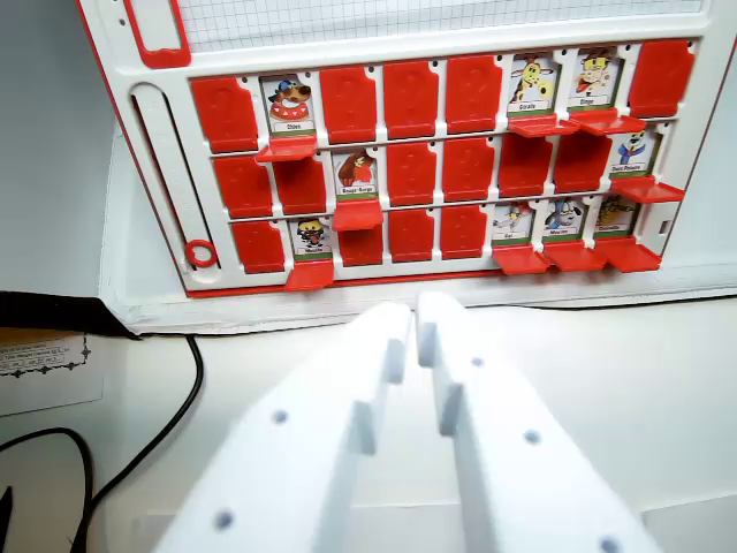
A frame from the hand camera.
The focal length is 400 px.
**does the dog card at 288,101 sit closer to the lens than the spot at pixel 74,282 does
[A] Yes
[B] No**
A

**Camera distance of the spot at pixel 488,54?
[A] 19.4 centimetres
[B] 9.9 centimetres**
A

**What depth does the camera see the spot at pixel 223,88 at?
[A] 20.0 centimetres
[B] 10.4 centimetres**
A

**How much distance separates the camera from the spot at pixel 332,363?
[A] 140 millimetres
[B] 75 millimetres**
B

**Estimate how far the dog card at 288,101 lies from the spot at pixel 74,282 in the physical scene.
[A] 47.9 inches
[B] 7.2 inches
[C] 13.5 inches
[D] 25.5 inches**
B

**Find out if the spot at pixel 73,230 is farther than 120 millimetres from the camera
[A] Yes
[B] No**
A

